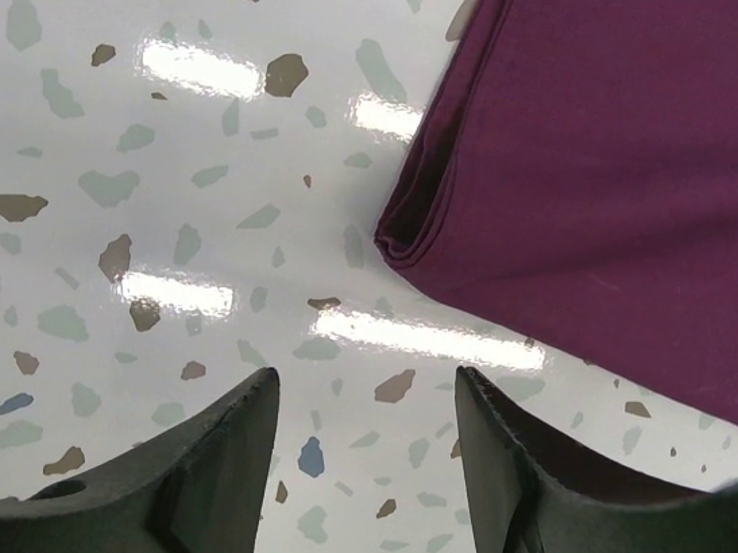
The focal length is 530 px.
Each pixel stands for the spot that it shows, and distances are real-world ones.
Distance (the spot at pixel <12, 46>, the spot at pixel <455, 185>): 175 millimetres
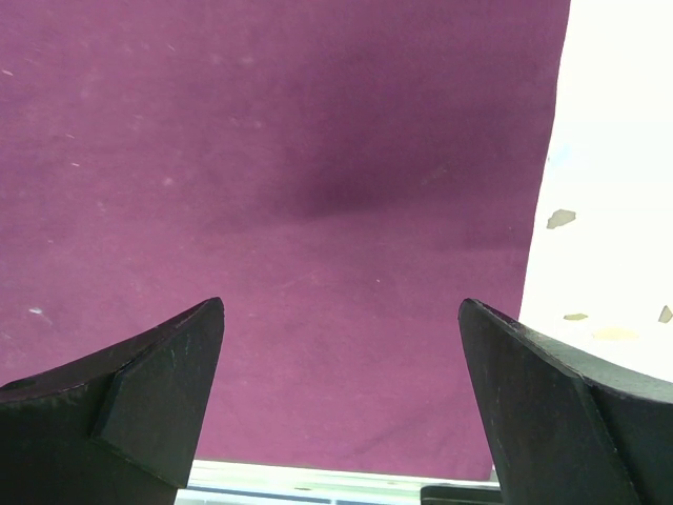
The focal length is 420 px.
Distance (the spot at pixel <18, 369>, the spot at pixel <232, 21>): 306 millimetres
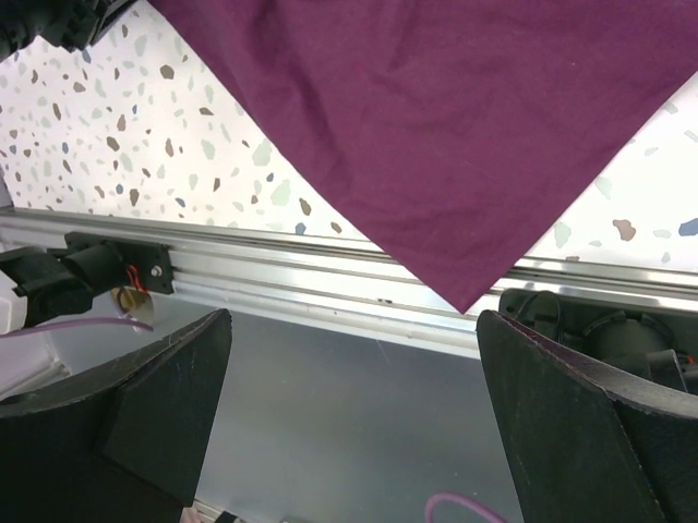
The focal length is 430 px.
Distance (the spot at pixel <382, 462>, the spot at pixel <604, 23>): 489 millimetres
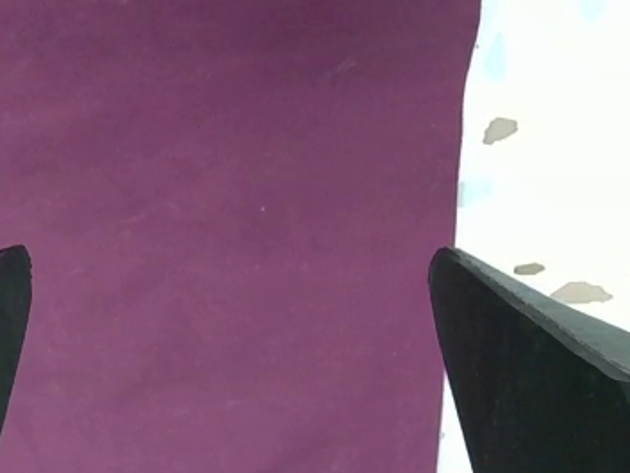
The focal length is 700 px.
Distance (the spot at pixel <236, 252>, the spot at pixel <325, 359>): 62 millimetres
